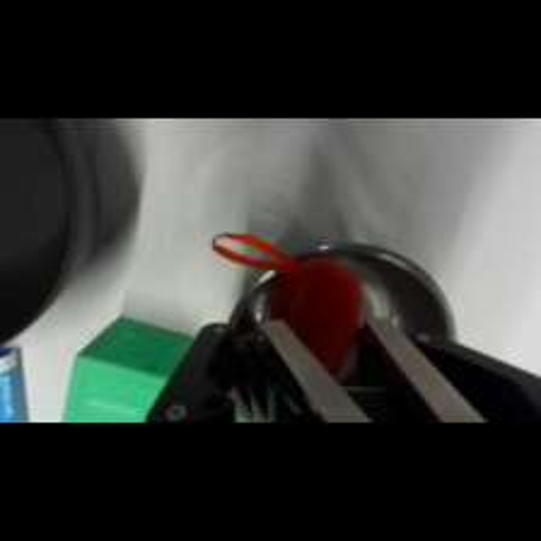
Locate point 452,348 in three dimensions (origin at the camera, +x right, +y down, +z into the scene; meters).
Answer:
(0.063, 0.026, 0.102)

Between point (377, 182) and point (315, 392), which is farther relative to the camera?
point (377, 182)

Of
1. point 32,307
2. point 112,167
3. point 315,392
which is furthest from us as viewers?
point 112,167

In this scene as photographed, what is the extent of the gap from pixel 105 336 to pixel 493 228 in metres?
0.25

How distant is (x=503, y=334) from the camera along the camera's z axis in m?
0.20

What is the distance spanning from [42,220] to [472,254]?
10.79 inches

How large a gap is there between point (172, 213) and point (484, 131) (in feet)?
0.64

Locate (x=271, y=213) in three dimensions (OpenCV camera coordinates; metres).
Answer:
(0.000, -0.038, 0.183)

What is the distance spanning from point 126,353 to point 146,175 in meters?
0.11

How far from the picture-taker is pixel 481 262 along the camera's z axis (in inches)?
7.58

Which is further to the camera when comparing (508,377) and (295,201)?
(295,201)

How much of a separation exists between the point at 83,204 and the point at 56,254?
7.7cm

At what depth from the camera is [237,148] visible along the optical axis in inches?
6.82

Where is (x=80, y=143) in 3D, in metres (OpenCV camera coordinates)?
(-0.084, -0.057, 0.128)

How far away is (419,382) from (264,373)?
0.156ft

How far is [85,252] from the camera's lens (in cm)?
14.5

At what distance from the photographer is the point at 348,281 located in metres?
0.14

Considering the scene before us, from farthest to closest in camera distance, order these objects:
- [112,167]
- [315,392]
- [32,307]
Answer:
1. [112,167]
2. [32,307]
3. [315,392]

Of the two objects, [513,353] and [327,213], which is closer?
[327,213]

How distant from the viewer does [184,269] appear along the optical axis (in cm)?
19.0

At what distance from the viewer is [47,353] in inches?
8.02

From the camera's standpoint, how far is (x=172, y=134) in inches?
6.72

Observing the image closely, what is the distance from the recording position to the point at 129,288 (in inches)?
7.59
